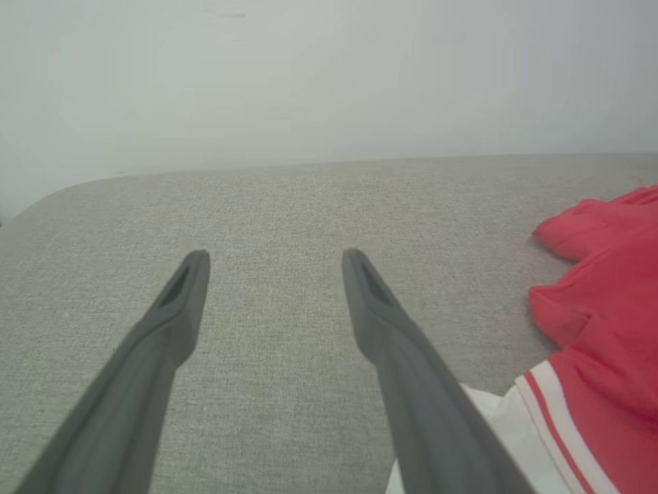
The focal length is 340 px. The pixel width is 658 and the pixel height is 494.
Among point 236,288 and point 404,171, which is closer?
point 236,288

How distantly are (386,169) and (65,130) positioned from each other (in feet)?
1.853

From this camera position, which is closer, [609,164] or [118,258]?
[118,258]

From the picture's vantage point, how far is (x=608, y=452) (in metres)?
0.148

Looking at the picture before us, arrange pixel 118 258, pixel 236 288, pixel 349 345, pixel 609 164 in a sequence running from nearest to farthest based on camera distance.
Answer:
pixel 349 345 → pixel 236 288 → pixel 118 258 → pixel 609 164

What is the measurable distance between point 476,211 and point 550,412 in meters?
0.180

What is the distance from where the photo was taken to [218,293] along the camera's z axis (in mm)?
229

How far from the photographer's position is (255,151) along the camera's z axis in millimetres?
574

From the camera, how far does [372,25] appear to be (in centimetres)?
47.4

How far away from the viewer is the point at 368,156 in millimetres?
590

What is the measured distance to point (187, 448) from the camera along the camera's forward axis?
15.5 cm

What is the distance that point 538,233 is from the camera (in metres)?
0.257

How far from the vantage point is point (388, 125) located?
56.1 centimetres

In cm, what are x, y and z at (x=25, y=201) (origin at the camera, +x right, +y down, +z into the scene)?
(-63.6, -9.5, 61.6)

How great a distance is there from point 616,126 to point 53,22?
90.7cm

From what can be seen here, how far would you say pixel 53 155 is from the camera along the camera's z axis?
1.836 ft

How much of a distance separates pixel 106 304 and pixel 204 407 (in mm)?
116

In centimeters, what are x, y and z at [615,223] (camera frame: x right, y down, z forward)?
(19.2, -1.6, 24.2)

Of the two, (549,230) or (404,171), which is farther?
(404,171)

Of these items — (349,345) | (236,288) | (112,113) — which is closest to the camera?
(349,345)

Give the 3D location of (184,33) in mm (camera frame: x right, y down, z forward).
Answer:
(-214, -317, 462)

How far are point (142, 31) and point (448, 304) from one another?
55.4 cm

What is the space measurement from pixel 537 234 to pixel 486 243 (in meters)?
0.034
